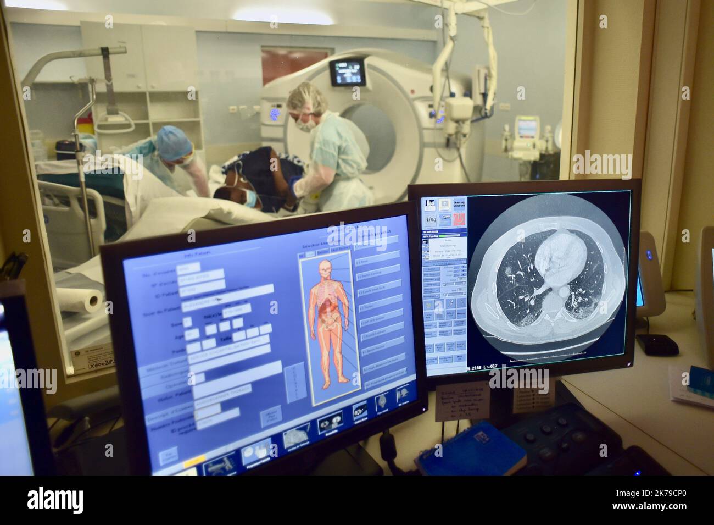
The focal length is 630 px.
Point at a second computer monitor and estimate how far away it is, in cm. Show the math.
Position in the image: (527, 276)
Edges: (422, 291), (636, 259)
Apparent size = sqrt((636 - 422)**2 + (291 - 259)**2) = 216 px
Physical size ~ 36.4 cm
Depth = focal length * physical size / apparent size = 630 * 36.4 / 216 = 106.2 cm
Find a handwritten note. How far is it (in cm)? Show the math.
Position in the image: (463, 401)
Edges: (436, 405), (490, 397)
Apparent size = sqrt((490 - 436)**2 + (405 - 397)**2) = 55 px
Physical size ~ 9.2 cm
Depth = focal length * physical size / apparent size = 630 * 9.2 / 55 = 105.4 cm
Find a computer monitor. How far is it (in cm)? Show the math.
Position in the image: (267, 339)
Edges: (118, 382), (416, 296)
Apparent size = sqrt((416 - 118)**2 + (382 - 296)**2) = 310 px
Physical size ~ 41.5 cm
Depth = focal length * physical size / apparent size = 630 * 41.5 / 310 = 84.3 cm
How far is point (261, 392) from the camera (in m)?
0.843
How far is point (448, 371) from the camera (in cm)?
105.0
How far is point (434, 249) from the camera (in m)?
1.016
